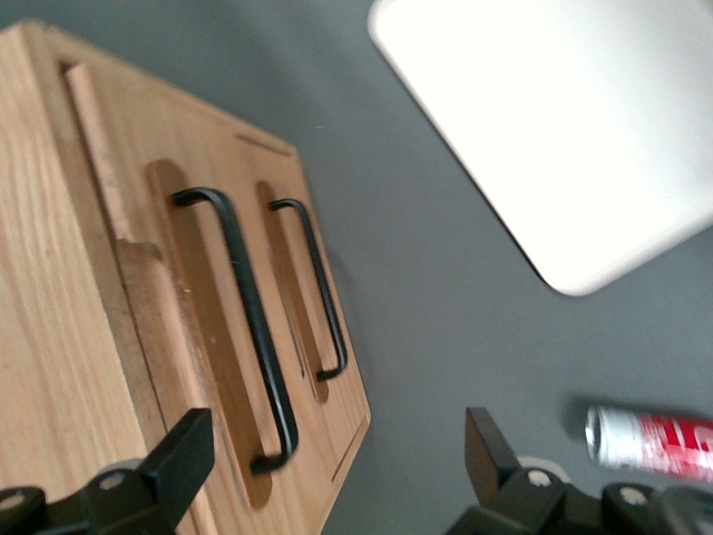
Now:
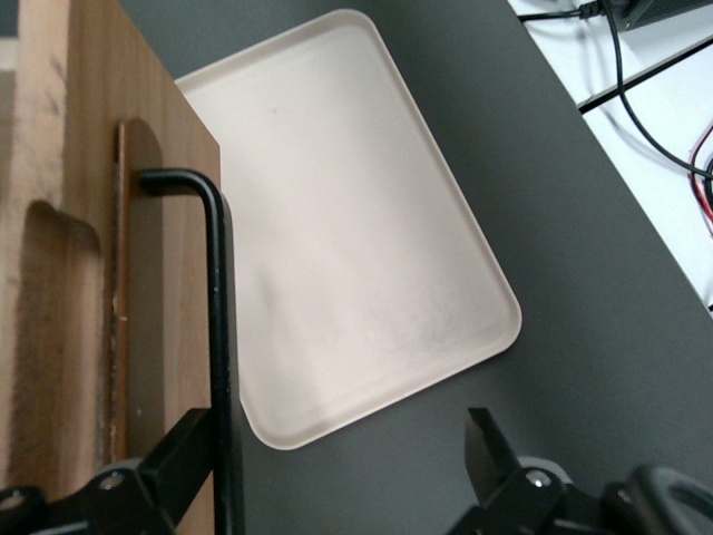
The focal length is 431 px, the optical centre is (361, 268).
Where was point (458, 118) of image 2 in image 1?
out of view
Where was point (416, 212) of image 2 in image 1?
[686, 51]
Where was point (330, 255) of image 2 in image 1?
[594, 117]
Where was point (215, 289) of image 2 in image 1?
moved
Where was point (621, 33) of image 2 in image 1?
out of view
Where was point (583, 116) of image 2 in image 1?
out of view
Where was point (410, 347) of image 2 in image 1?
[689, 190]
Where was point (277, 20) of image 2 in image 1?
out of view
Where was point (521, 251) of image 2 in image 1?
out of view
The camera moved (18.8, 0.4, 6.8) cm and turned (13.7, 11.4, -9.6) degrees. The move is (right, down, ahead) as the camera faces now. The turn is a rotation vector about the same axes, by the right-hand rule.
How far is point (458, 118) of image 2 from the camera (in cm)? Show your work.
Match in image 1: out of view, so can't triangulate
Depth by eye ~ 43.9 cm
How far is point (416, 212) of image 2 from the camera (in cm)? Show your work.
Match in image 1: (686, 51)
Lens distortion: small
Without the rotation = (686, 51) rotated by (-13.7, -11.4, 9.6) degrees = (569, 224)
Disparity in x = 569 - 416 = 153 px
Pixels from centre = 569 - 361 = 208 px
Depth = (focal length * move right - pixels from centre * move ahead) / disparity = (431 * 18.8 - 208 * 6.8) / 153 = (8102.8 - 1414.4) / 153 = 6688.4 / 153 = 43.7 cm
